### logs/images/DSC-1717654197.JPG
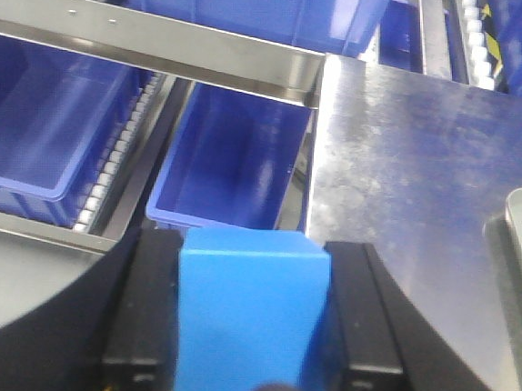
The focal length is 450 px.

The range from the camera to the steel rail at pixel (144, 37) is 522 mm.
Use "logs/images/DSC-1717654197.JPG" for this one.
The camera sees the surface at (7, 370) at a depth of 62 mm.
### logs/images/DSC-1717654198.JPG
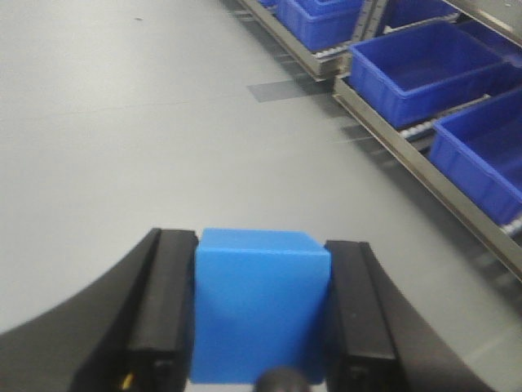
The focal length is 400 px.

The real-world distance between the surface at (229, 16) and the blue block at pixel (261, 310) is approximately 2354 mm.
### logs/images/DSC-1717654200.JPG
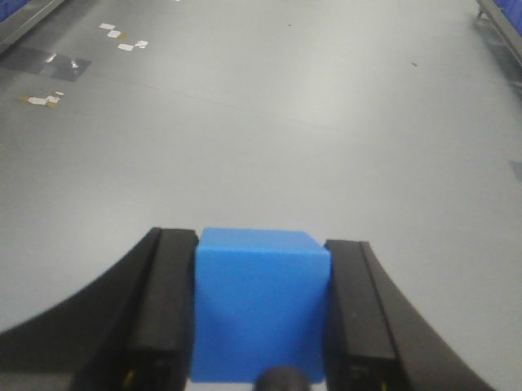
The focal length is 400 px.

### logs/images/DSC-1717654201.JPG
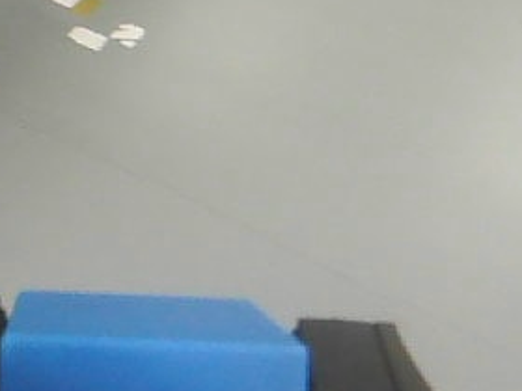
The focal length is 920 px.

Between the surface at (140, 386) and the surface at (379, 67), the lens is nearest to the surface at (140, 386).
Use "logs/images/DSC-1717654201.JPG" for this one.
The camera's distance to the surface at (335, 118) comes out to 1654 mm.
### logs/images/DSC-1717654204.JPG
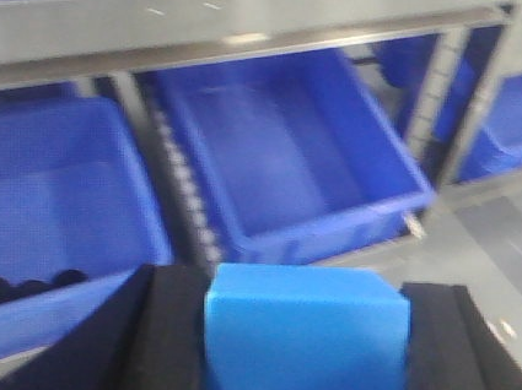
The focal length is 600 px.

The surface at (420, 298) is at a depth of 105 mm.
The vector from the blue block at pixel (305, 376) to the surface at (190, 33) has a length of 574 mm.
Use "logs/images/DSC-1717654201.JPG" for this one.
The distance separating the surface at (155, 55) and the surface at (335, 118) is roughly 340 mm.
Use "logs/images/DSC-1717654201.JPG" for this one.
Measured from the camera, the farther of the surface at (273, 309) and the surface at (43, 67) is the surface at (43, 67).
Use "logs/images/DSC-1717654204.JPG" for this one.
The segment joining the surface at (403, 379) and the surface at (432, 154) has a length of 1231 mm.
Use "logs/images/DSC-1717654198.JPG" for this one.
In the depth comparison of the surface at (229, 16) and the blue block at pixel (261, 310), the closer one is the blue block at pixel (261, 310).
